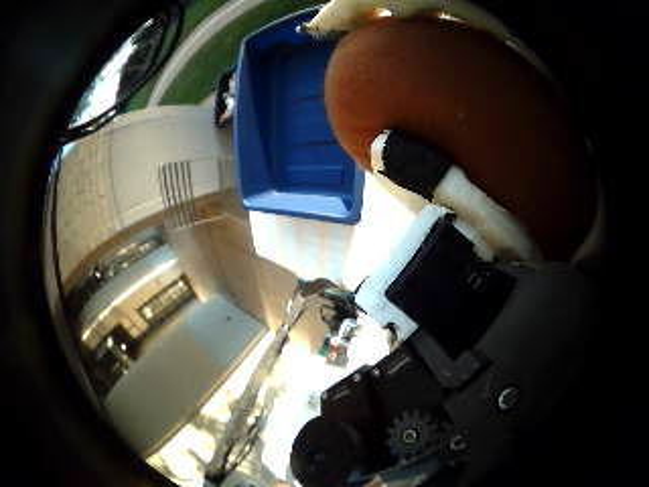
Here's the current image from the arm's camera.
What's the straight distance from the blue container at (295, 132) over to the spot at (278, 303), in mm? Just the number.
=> 2321
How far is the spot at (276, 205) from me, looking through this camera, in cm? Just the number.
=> 25.6
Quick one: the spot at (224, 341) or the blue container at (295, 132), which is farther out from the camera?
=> spot at (224, 341)
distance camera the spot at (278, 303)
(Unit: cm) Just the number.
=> 217.8
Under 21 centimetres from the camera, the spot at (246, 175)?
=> no
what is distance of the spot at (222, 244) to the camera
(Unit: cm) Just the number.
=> 226.2
